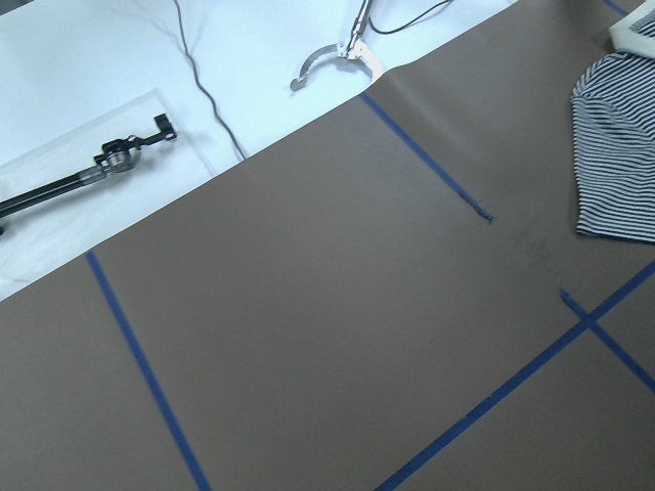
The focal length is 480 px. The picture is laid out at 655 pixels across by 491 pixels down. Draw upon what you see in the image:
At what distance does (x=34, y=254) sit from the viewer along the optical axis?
68.9 cm

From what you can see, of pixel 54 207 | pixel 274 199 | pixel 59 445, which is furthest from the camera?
pixel 54 207

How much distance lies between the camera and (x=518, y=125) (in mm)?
614

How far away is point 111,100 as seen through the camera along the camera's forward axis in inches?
32.14

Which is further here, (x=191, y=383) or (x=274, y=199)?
(x=274, y=199)

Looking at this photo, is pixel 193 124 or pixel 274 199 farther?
pixel 193 124

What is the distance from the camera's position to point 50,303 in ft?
1.772

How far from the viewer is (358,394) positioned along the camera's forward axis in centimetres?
47.7

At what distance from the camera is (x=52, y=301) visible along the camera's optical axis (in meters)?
0.541

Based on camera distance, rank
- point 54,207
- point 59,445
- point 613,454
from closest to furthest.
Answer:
point 613,454, point 59,445, point 54,207

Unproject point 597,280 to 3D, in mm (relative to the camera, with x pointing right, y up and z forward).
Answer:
(291, -35, 515)

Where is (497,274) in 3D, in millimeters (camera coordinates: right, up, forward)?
(187, -29, 525)

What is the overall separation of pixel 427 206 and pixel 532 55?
0.964ft

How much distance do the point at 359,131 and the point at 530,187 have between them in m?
0.223

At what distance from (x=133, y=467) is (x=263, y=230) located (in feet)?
0.918

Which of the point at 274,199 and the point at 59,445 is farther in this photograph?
the point at 274,199

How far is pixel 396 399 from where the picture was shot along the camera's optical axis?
0.472 meters

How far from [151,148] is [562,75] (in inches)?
24.32

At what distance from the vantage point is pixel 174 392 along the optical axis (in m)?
0.488

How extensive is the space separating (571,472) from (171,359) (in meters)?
0.404

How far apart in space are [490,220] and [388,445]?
276 millimetres

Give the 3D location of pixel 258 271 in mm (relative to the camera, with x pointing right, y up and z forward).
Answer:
(-80, -27, 544)

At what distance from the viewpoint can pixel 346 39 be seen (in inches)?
33.46
